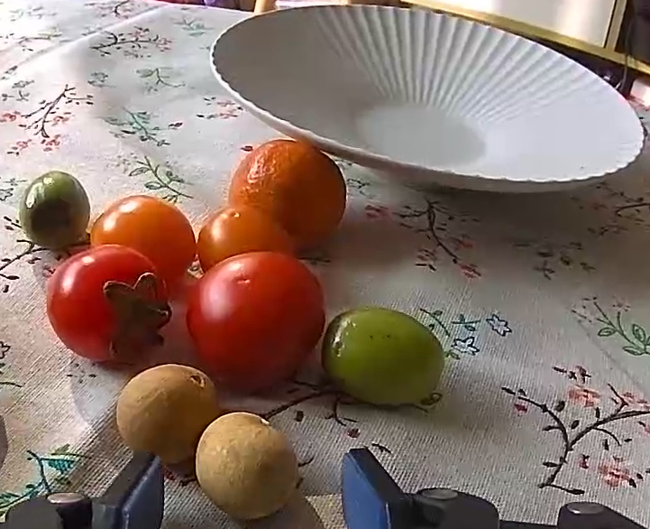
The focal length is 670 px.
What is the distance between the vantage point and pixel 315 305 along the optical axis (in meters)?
0.185

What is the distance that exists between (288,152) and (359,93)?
0.425 feet

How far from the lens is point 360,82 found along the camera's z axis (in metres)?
0.353

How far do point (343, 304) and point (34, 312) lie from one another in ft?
0.335

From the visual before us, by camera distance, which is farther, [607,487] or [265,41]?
[265,41]

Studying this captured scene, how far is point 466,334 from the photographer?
0.709ft

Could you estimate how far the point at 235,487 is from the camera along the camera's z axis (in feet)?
0.476

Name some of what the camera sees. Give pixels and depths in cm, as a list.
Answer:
- small brown longan [245, 465]: 14.5 cm

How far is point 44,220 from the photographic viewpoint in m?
0.222

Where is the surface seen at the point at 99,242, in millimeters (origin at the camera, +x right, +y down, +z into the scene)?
(-74, -8, 214)

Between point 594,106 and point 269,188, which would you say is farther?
point 594,106

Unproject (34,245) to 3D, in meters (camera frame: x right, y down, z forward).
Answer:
(-0.108, -0.008, 0.235)

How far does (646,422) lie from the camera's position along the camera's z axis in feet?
0.616

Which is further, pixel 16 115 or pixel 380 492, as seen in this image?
pixel 16 115

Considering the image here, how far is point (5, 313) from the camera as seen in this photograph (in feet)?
0.673

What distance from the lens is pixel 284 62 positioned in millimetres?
332

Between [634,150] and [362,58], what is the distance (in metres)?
0.161

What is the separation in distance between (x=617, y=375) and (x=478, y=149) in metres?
0.152
